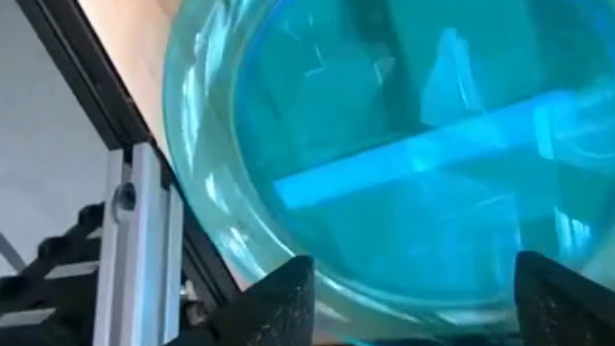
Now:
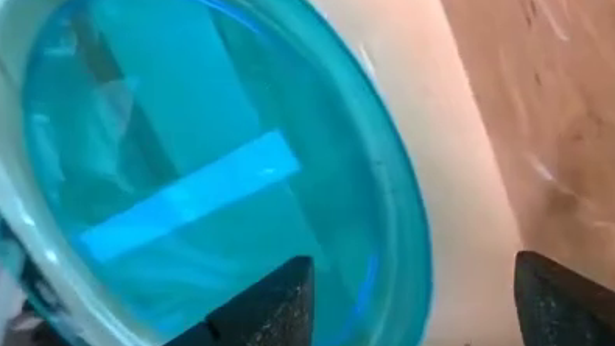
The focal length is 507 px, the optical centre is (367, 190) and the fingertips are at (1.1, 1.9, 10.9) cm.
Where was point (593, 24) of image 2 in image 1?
out of view
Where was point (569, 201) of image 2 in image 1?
out of view
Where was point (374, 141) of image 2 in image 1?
out of view
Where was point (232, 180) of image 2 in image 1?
[488, 135]
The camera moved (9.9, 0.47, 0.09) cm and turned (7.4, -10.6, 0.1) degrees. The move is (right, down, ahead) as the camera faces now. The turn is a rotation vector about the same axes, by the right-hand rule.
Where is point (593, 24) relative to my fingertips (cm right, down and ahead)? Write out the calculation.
In image 1: out of view, so can't triangulate
Estimated depth ≈ 9.2 cm
Right of the camera = (x - centre x) * depth / focal length = (593 - 367) * 9.2 / 507 = 4.1 cm
Down from the camera = (y - centre y) * depth / focal length = (24 - 190) * 9.2 / 507 = -3.0 cm
From the fingertips = (right, down, depth) - fingertips = (4.1, -3.0, 9.2) - (1.1, 1.9, 10.9) = (3.0, -4.9, -1.7) cm
If I closed now, would that point be between the fingertips? no
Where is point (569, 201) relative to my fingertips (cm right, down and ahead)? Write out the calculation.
In image 1: out of view, so can't triangulate
Estimated depth ≈ 10.9 cm
Right of the camera = (x - centre x) * depth / focal length = (569 - 367) * 10.9 / 507 = 4.3 cm
Down from the camera = (y - centre y) * depth / focal length = (201 - 190) * 10.9 / 507 = 0.2 cm
From the fingertips = (right, down, depth) - fingertips = (4.3, 0.2, 10.9) - (1.1, 1.9, 10.9) = (3.2, -1.7, 0.0) cm
If I closed now, would that point be between the fingertips? maybe
